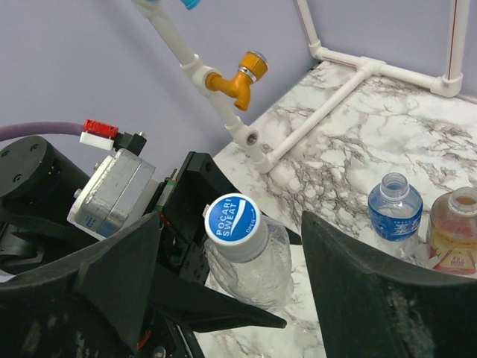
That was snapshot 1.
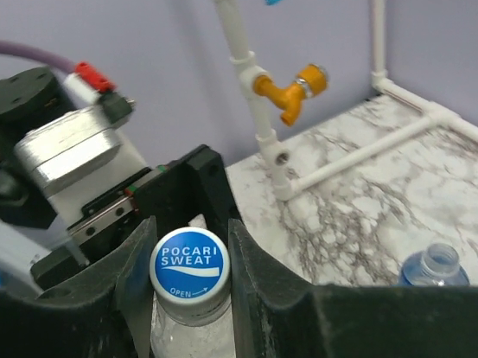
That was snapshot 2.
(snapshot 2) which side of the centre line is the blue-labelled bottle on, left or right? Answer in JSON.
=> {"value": "right"}
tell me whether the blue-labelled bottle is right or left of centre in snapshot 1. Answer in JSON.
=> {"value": "right"}
